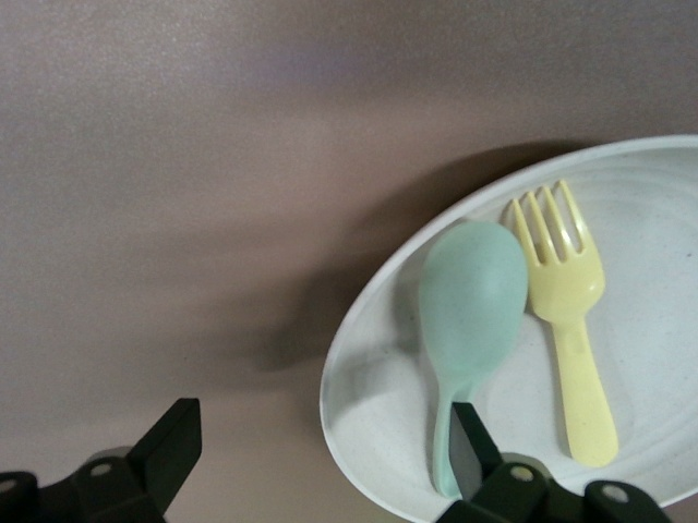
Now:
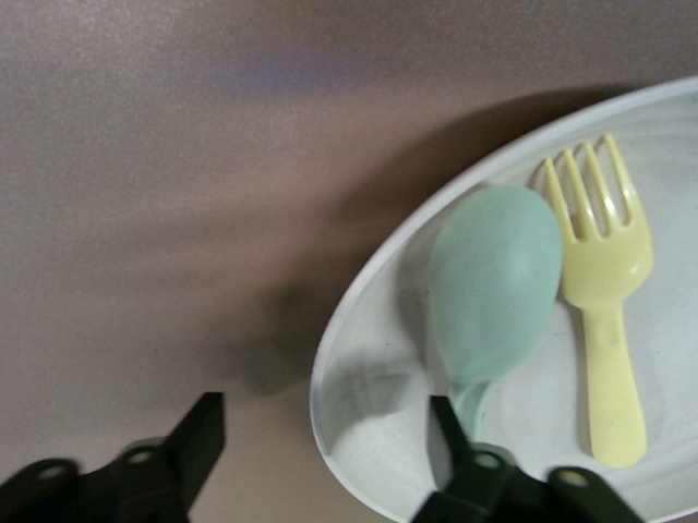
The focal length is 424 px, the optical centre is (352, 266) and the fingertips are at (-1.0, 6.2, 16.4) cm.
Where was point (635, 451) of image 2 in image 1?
[608, 452]
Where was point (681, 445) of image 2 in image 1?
[650, 446]
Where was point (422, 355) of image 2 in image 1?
[416, 362]
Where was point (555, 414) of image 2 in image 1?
[535, 417]
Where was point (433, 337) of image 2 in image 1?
[424, 345]
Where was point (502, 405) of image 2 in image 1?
[487, 409]
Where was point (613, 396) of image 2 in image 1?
[584, 399]
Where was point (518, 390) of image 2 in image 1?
[500, 394]
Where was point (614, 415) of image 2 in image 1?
[586, 418]
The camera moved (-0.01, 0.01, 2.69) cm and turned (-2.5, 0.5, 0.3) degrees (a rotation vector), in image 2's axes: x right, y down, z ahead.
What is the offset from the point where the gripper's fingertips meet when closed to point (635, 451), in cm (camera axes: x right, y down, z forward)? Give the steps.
Match in image 1: (608, 452)
Lens distortion: small
With the camera's turn undone = (608, 452) rotated by (2.5, -0.5, -0.3) degrees = (599, 428)
Shift in x = 599 - 635 = -36 px
Pixels from centre = 599 - 352 = 247 px
Depth = (focal length * move right - pixels from centre * move ahead) / shift = (424 * (-0.01) - 247 * 2.69) / (-36) = (-4.24 - 664.43) / (-36) = -668.67 / (-36) = 18.6 cm
Right of the camera ≈ 12.6 cm
Down from the camera ≈ 8.2 cm
From the fingertips = (right, down, depth) - fingertips = (12.6, 8.2, 18.6) - (-1.0, 6.2, 16.4) = (13.6, 2.0, 2.2) cm
Would closing now pinch that exact spot? no
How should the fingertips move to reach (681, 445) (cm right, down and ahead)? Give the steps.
Match in image 1: (650, 446)
Lens distortion: small
With the camera's turn undone = (650, 446) rotated by (2.5, -0.5, -0.3) degrees = (640, 422)
Shift in x = 640 - 681 = -41 px
Pixels from centre = 640 - 352 = 288 px
Depth = (focal length * move right - pixels from centre * move ahead) / shift = (424 * (-0.01) - 288 * 2.69) / (-41) = (-4.24 - 774.72) / (-41) = -778.96 / (-41) = 19.0 cm
Right of the camera ≈ 14.9 cm
Down from the camera ≈ 8.1 cm
From the fingertips = (right, down, depth) - fingertips = (14.9, 8.1, 19.0) - (-1.0, 6.2, 16.4) = (15.9, 1.9, 2.6) cm
Would closing now pinch that exact spot? no
